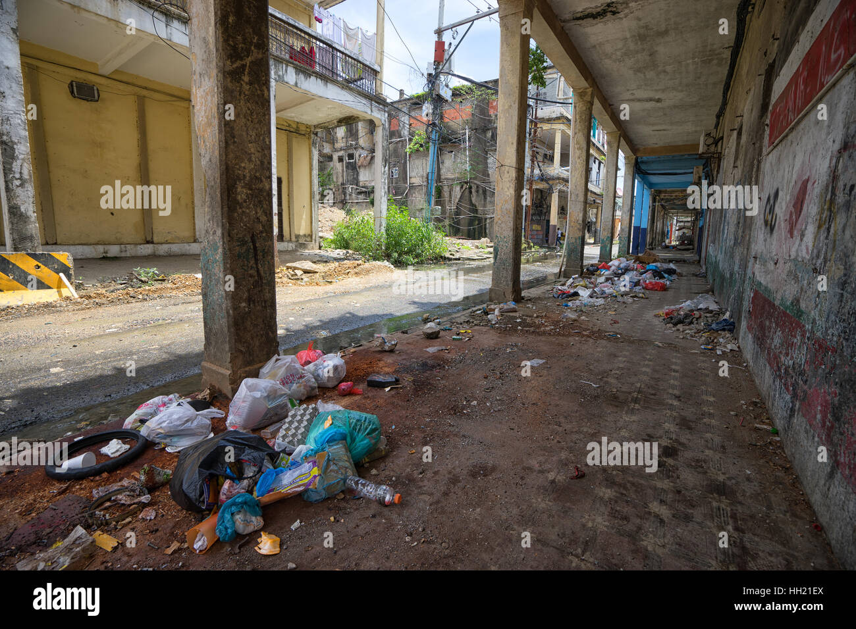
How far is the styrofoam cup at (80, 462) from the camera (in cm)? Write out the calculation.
Edges: (59, 467), (96, 459)
True size ≈ 18.5 cm
Apparent size = √((96 − 59)² + (467 − 459)²) = 38 px
Focal length ≈ 410 px
Depth = focal length × true size ÷ apparent size = 410 × 18.5 ÷ 38 = 199.6 cm
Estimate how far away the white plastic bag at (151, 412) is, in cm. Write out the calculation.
Edges: (122, 427), (176, 393)
True size ≈ 38.0 cm
Apparent size = √((176 − 122)² + (427 − 393)²) = 64 px
Depth = focal length × true size ÷ apparent size = 410 × 38.0 ÷ 64 = 243.4 cm
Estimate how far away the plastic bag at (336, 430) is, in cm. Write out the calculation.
Edges: (311, 424), (378, 443)
True size ≈ 35.8 cm
Apparent size = √((378 − 311)² + (443 − 424)²) = 70 px
Depth = focal length × true size ÷ apparent size = 410 × 35.8 ÷ 70 = 209.7 cm
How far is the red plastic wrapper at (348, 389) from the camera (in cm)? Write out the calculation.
Edges: (337, 392), (362, 390)
True size ≈ 18.3 cm
Apparent size = √((362 − 337)² + (392 − 390)²) = 25 px
Depth = focal length × true size ÷ apparent size = 410 × 18.3 ÷ 25 = 300.1 cm
